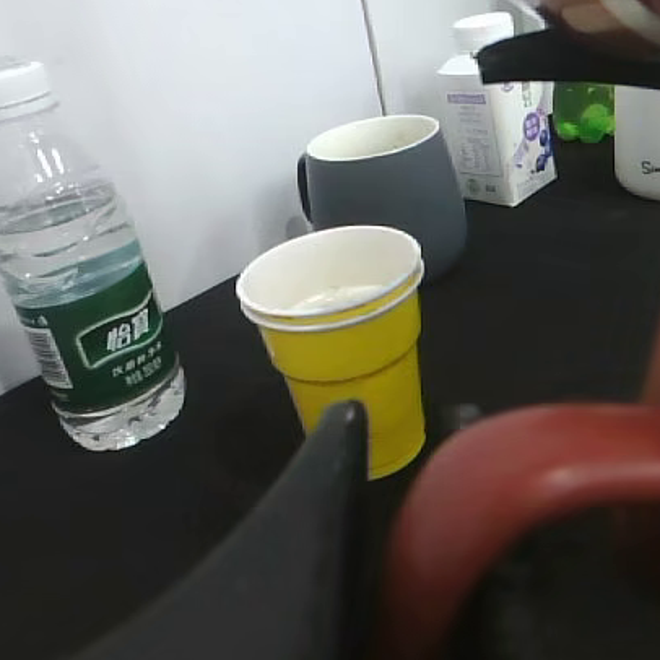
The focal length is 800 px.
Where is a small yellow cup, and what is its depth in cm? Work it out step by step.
Location: (342, 347)
Opposite edges: (267, 352), (418, 352)
Apparent size = 418 - 267 = 151 px
Real size ≈ 5.8 cm
Distance from the camera = focal length × real size / apparent size = 800 × 5.8 / 151 = 30.7 cm
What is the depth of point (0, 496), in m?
0.352
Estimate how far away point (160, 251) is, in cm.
48.6
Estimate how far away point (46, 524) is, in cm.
32.9
